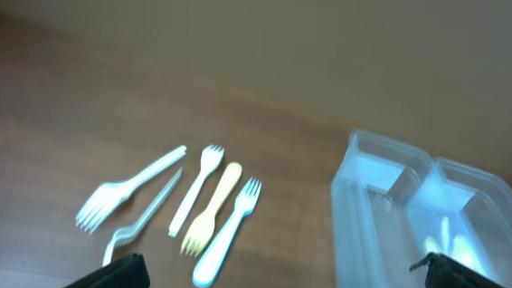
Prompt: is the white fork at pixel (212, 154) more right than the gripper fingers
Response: No.

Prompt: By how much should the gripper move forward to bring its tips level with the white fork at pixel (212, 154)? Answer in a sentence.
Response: Along the tool axis, the white fork at pixel (212, 154) sits beyond the tool tip by 32.5 cm.

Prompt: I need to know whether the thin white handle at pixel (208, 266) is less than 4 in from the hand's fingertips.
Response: No.

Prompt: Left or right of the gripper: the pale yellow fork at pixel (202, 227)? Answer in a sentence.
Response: Relative to the gripper, the pale yellow fork at pixel (202, 227) is on the left.

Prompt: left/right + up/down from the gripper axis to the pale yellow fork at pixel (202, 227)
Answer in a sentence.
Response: The sideways and vertical offset from the gripper's axis to the pale yellow fork at pixel (202, 227) is 10.0 cm left and 14.5 cm down.

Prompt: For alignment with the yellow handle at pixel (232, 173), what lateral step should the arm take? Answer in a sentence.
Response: The left/right displacement of the yellow handle at pixel (232, 173) relative to the tool tip is 8.1 cm left.

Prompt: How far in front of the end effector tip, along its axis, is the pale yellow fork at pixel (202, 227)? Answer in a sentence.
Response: To be level with the pale yellow fork at pixel (202, 227), the gripper must still advance 20.3 cm.

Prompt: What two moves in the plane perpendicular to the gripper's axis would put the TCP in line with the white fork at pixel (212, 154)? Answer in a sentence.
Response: Aligning the claw with the white fork at pixel (212, 154) in the end effector's frame takes 11.3 cm left and 10.7 cm down.

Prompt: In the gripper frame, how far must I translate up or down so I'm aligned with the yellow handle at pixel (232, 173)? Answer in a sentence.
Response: The gripper's vertical error to the yellow handle at pixel (232, 173), expressed in its own frame, is 12.6 cm down.

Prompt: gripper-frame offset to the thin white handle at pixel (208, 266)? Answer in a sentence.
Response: The fingertips will meet the thin white handle at pixel (208, 266) after a gripper-frame move of 8.4 cm left, 16.2 cm down and 15.9 cm forward.

